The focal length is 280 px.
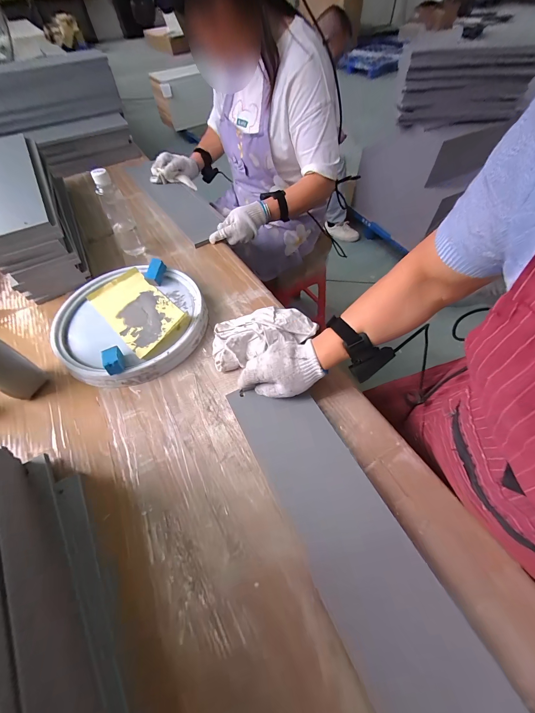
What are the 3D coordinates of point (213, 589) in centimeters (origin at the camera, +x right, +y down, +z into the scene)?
(-6.7, 28.9, 34.5)

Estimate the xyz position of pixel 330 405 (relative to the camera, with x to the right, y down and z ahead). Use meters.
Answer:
(0.105, 0.082, 0.467)

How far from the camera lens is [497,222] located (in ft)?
0.738

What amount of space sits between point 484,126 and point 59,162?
1940mm

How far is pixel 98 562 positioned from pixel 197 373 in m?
0.298

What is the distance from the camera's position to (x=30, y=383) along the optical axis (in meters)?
0.492

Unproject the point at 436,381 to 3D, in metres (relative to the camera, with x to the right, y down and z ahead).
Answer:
(0.308, 0.045, 0.508)

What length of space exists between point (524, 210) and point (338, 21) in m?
2.109

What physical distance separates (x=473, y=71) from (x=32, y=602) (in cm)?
229.2

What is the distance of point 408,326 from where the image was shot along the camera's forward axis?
38.4 cm

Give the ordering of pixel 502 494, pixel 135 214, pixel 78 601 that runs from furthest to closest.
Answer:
1. pixel 135 214
2. pixel 78 601
3. pixel 502 494

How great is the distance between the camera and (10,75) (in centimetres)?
79.7

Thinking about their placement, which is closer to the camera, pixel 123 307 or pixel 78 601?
pixel 78 601

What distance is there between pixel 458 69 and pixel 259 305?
1688mm

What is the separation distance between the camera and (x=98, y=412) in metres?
0.486

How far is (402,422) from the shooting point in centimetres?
55.6

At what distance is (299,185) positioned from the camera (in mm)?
732

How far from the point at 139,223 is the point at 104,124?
0.554 metres

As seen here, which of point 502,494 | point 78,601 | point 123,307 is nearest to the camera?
point 502,494

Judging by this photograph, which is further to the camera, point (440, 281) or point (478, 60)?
point (478, 60)

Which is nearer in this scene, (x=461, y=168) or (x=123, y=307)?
(x=123, y=307)

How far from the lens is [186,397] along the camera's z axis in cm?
49.3

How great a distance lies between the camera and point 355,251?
208.7cm
